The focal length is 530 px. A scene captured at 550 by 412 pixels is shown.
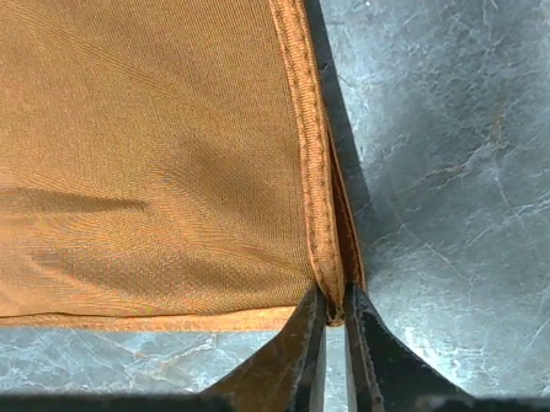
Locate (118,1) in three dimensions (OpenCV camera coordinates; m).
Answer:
(-0.036, -0.048, 0.133)

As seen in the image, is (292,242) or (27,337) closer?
(292,242)

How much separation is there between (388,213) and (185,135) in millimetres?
57

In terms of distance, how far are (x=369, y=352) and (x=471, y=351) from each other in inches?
2.81

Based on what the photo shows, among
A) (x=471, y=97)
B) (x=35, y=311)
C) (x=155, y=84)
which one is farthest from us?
(x=35, y=311)

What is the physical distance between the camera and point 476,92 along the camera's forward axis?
0.117 metres

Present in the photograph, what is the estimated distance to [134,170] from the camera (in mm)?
156

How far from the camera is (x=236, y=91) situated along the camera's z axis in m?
0.134

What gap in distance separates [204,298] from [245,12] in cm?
8.8

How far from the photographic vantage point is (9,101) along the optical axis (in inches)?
6.25

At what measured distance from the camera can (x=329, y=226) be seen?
141 millimetres

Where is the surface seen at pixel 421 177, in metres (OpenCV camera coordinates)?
(0.037, -0.007, 0.131)

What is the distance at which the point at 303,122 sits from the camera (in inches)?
5.19

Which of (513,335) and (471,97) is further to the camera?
(513,335)

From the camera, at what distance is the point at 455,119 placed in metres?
0.121

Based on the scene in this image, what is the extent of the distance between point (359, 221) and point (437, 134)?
33 mm

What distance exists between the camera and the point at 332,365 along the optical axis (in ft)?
0.574

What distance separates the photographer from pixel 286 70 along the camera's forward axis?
0.128m

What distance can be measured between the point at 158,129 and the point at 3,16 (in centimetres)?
4.6

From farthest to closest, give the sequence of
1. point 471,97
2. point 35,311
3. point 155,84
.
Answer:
point 35,311
point 155,84
point 471,97

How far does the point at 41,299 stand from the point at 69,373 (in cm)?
4.3

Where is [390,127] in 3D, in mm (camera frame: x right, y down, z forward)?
(28, -19, 128)

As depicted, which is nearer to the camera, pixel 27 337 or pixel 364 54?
pixel 364 54
